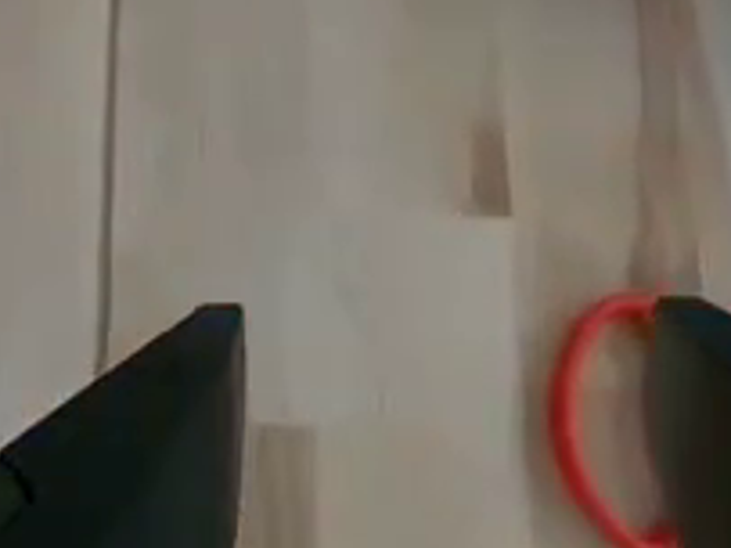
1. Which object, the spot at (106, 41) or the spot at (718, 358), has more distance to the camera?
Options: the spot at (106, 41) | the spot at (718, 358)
the spot at (106, 41)
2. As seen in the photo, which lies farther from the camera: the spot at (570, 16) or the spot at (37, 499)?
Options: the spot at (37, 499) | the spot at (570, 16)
the spot at (570, 16)
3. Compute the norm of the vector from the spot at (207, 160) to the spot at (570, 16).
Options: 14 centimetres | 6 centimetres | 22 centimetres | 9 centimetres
9 centimetres
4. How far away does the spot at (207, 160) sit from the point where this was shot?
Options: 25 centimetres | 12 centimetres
25 centimetres
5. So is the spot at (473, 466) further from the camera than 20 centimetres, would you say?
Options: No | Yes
Yes
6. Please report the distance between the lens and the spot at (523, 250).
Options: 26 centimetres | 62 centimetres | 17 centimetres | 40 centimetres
26 centimetres
